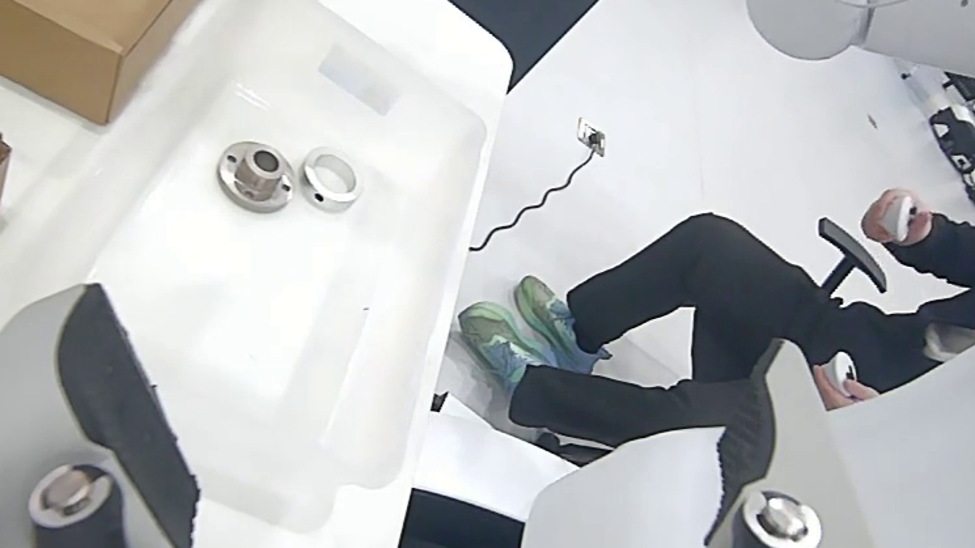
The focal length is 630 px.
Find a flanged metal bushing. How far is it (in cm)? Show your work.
Location: (254, 177)
Endpoints: (255, 143), (255, 212)
Size in the image = 212 - 143 = 69 px
Physical size ~ 5.0 cm
Depth = focal length * physical size / size in the image = 630 * 5.0 / 69 = 45.7 cm
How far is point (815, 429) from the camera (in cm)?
9.8
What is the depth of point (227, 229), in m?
0.428
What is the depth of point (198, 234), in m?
0.414
